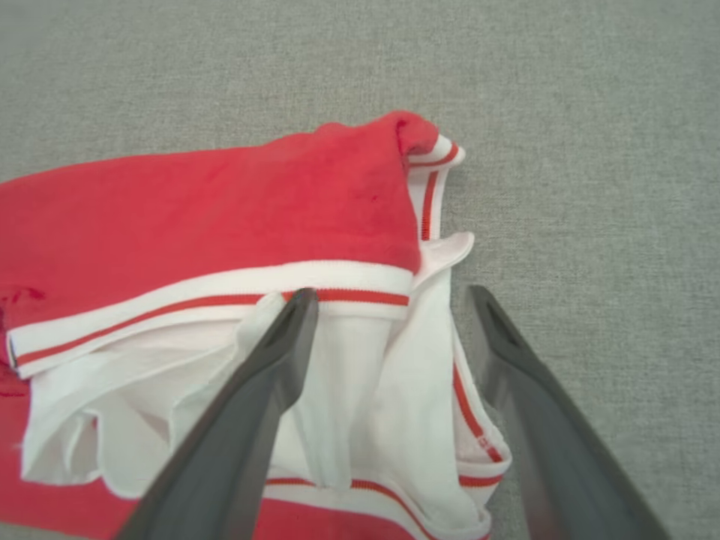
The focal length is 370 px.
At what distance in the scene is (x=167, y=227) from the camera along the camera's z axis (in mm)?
146

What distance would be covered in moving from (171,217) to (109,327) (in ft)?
0.15

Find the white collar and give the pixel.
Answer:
[361,375]

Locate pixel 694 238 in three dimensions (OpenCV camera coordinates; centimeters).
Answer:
(13.5, -1.3, 13.9)

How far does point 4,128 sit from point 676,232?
343 mm

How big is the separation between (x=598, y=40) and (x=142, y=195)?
0.23m

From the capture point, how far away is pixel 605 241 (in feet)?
0.47

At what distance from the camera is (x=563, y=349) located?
13.5 cm

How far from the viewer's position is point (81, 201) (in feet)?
0.52

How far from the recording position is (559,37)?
17.7 centimetres

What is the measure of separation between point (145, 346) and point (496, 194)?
14.7 centimetres

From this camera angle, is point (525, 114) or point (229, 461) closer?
point (229, 461)

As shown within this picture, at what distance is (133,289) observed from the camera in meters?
0.14

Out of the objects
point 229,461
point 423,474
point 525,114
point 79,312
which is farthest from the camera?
point 525,114

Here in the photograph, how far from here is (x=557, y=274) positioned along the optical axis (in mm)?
142

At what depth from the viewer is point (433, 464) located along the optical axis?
4.60 inches

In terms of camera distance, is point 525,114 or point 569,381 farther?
point 525,114

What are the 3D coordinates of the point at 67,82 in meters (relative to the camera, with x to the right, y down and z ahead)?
(-0.169, -0.108, 0.210)
